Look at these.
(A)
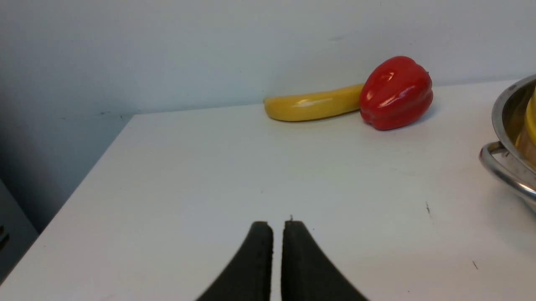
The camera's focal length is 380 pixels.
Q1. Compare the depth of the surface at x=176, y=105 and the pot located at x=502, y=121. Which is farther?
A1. surface at x=176, y=105

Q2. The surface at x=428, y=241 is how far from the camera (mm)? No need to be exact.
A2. 299

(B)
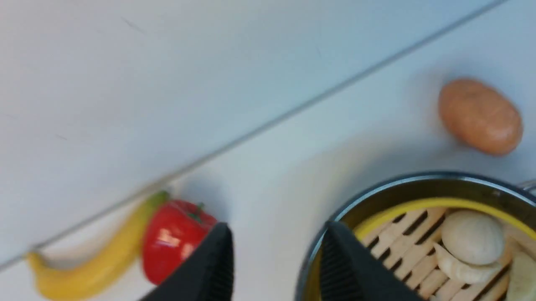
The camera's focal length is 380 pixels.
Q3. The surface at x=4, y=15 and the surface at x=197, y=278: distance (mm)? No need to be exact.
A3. 249

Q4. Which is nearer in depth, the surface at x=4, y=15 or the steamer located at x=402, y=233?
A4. surface at x=4, y=15

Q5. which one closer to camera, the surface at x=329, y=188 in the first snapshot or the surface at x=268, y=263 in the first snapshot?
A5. surface at x=268, y=263 in the first snapshot

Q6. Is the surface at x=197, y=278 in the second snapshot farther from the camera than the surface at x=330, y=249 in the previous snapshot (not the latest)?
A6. No.

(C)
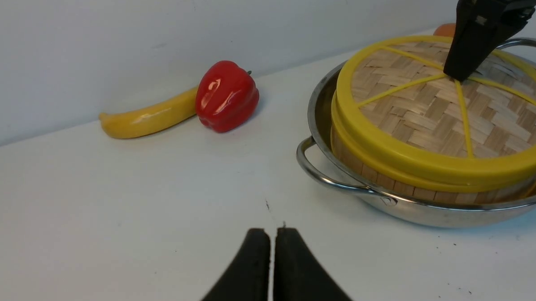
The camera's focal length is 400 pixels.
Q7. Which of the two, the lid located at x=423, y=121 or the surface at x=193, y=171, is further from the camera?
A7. surface at x=193, y=171

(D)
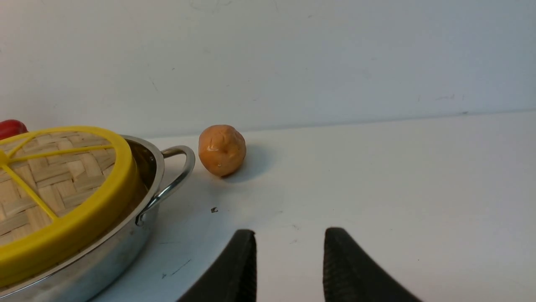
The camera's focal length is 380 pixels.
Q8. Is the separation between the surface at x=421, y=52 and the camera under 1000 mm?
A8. Yes.

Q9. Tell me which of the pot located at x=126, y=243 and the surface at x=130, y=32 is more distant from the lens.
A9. surface at x=130, y=32

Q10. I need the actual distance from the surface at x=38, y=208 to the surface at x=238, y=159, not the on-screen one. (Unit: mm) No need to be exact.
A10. 227

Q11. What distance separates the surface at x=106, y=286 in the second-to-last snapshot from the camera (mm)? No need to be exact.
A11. 367

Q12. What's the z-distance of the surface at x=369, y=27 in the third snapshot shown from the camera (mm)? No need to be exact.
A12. 641

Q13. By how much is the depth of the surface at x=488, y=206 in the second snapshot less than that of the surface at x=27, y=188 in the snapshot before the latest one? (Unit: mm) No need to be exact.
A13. 154

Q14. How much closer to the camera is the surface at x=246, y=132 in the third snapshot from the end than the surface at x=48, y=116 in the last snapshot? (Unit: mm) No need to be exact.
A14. 231

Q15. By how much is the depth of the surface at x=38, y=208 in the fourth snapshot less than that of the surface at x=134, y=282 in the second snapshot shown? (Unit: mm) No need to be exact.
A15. 116

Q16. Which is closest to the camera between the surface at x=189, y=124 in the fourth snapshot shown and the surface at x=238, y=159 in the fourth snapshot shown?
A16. surface at x=238, y=159 in the fourth snapshot shown

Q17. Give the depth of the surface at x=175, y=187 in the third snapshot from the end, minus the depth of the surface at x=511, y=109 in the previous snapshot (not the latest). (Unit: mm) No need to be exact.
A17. 77

